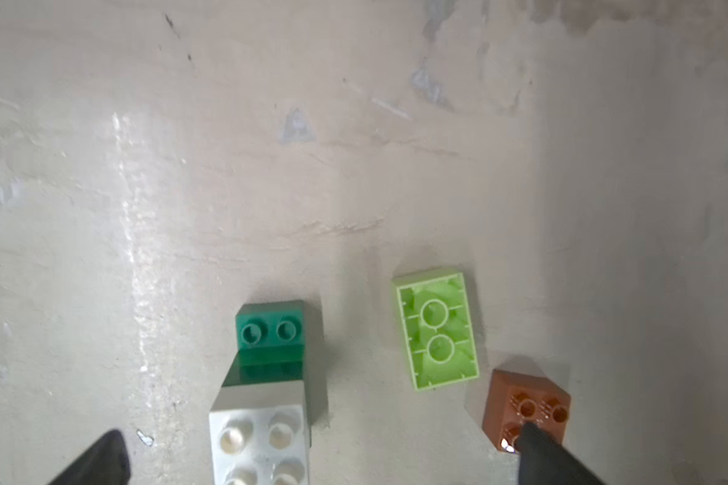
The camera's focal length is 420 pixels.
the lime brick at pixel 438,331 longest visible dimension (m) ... 0.05
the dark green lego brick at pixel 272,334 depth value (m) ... 0.20
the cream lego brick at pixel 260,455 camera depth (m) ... 0.14
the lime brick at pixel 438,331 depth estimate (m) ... 0.20
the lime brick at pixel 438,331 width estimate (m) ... 0.03
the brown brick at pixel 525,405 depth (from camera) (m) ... 0.20
